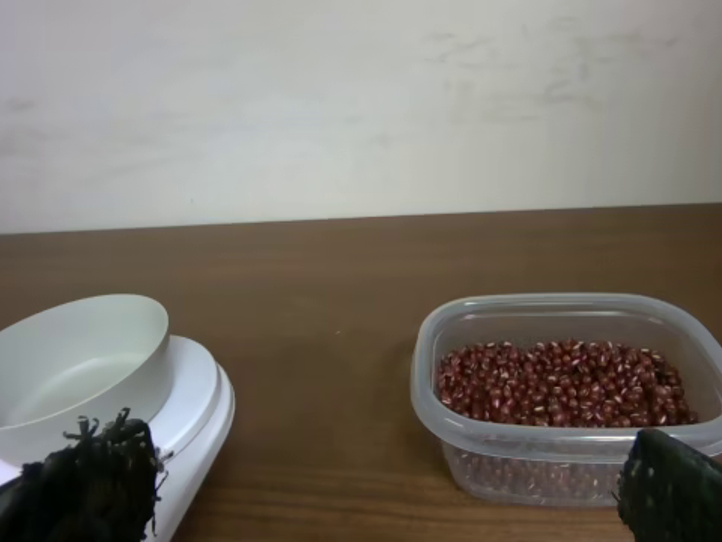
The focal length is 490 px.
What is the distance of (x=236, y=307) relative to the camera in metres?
0.480

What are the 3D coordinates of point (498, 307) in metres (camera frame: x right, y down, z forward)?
(0.087, 0.023, 0.303)

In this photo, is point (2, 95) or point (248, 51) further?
point (2, 95)

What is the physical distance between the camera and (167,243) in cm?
63.9

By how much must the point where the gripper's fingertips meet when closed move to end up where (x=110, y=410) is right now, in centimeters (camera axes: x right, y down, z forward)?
(-13.8, 3.8, 17.1)

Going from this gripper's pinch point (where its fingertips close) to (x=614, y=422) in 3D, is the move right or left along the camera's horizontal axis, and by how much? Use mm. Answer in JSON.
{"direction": "right", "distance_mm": 125}

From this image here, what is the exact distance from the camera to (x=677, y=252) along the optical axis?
467mm

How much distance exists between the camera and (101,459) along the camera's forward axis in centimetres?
8.3

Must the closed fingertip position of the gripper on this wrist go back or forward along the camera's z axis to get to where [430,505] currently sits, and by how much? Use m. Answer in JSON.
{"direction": "forward", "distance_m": 0.174}

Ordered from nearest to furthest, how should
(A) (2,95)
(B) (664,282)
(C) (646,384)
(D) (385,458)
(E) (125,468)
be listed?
1. (E) (125,468)
2. (C) (646,384)
3. (D) (385,458)
4. (B) (664,282)
5. (A) (2,95)

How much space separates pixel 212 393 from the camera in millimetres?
321

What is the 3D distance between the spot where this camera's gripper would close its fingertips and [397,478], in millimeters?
211

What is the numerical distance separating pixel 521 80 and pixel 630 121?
134 millimetres

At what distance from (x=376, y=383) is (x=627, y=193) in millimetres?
411

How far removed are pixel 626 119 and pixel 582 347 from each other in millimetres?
359

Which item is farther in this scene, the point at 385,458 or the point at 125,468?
the point at 385,458

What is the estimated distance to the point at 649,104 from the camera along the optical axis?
1.691ft

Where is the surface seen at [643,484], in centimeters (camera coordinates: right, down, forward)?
(5.2, 4.0, 8.6)

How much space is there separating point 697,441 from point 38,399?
1.229 feet

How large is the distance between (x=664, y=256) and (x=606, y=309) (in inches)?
9.10

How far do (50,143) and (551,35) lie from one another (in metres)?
0.631

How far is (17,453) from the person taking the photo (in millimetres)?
258

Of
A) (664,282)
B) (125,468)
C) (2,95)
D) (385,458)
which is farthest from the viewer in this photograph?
(2,95)

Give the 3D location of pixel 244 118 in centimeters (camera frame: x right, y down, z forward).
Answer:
(-14.0, -18.5, 60.1)

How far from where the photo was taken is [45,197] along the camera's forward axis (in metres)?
0.702

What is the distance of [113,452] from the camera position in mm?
87

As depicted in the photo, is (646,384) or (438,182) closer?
(646,384)
